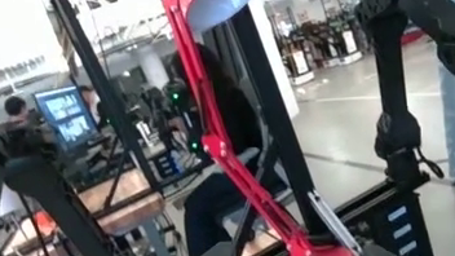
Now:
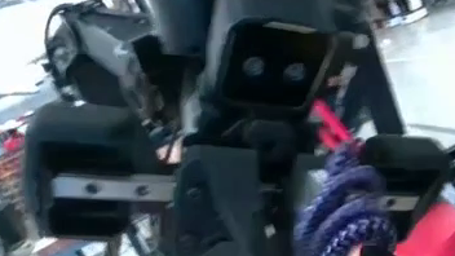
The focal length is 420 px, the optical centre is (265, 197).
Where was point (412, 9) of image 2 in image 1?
[349, 52]
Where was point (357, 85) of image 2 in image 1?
[274, 152]
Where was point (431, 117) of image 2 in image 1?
[361, 155]
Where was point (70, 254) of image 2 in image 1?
out of view
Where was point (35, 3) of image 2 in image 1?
out of view
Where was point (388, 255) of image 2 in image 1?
on the gripper
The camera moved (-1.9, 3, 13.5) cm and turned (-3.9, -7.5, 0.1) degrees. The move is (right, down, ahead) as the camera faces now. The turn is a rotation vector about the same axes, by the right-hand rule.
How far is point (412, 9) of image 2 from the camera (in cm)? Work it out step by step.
Match in image 1: (349, 52)
Lens distortion: small
With the camera's turn undone = (349, 52) rotated by (3.9, 7.5, -0.1) degrees = (411, 13)
Parallax in y = 13 - 9 = 4 px, too small to triangulate
Depth ≈ 532.3 cm
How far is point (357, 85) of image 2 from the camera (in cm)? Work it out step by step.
Match in image 1: (274, 152)
Lens distortion: small
With the camera's turn undone = (274, 152) rotated by (3.9, 7.5, -0.1) degrees = (330, 122)
Parallax in y = 122 - 85 = 37 px
Pixels from centre = 122 - 197 = -75 px
Depth = (focal length × move down - pixels from centre × move ahead) / parallax = (420 × 3 - (-75) × 13.5) / 37 = (1260 - (-1012.5)) / 37 = 2272.5 / 37 = 61.4 cm
